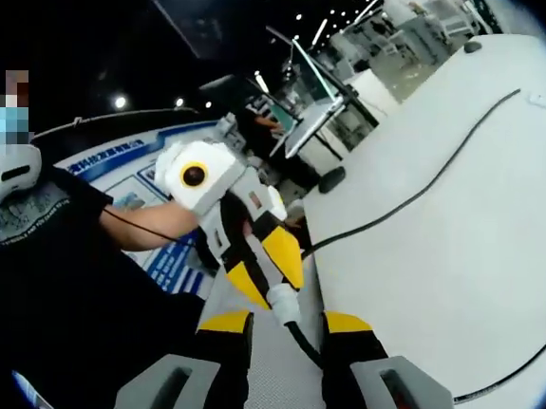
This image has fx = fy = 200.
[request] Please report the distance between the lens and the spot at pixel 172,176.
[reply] 0.16 m
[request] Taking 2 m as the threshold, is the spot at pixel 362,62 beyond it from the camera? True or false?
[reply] true
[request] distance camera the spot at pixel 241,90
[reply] 1.38 m
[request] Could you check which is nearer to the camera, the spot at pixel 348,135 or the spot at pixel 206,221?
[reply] the spot at pixel 206,221
